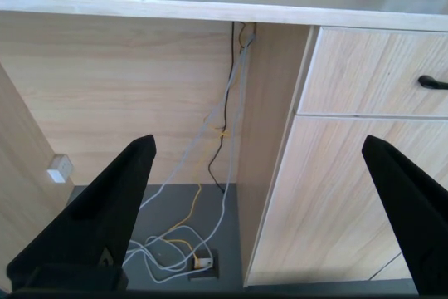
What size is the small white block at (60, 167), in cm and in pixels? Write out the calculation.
Real size ≈ 11.3 cm
Edge pixels: (54, 181), (67, 155)
Apparent size = √((67 − 54)² + (181 − 155)²) = 29 px
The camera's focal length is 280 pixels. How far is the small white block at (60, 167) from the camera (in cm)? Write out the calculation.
Distance from the camera = focal length × real size / apparent size = 280 × 11.3 / 29 = 109.1 cm
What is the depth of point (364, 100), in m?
0.406
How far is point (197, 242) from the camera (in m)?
1.163
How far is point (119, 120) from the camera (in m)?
1.031
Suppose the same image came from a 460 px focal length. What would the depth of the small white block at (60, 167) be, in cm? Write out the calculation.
Distance from the camera = focal length × real size / apparent size = 460 × 11.3 / 29 = 179.2 cm
